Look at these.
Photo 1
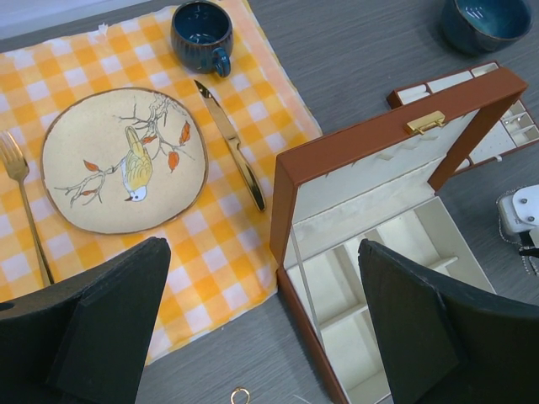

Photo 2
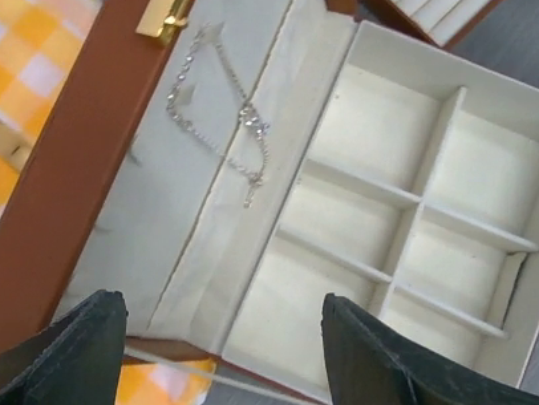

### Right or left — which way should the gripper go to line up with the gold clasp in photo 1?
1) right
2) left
1) right

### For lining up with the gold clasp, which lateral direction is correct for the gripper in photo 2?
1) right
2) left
2) left

